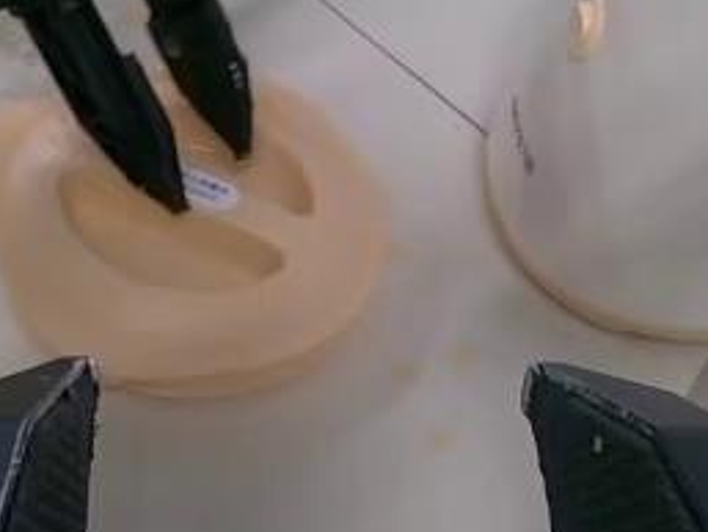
Prompt: Where along the depth axis is the spot at pixel (555, 64), counting from the camera in centimetres? Answer in JSON.
Response: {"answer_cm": 36.4}

Prompt: Where along the depth axis is the spot at pixel (387, 81), counting from the camera in centimetres? Answer in JSON.
Response: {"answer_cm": 44.7}

Prompt: Where along the depth axis is the spot at pixel (348, 205), counting from the camera in centimetres? Answer in JSON.
Response: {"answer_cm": 36.8}

Prompt: Where along the depth axis is the spot at pixel (139, 95), counting from the camera in centimetres? Answer in JSON.
Response: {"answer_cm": 31.1}

Prompt: Where along the depth axis is the spot at pixel (662, 467), counting from the camera in centimetres? Answer in JSON.
Response: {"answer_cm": 7.6}

Prompt: Where along the depth axis is the spot at pixel (552, 241), counting from the camera in centimetres? Answer in JSON.
Response: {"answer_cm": 37.5}

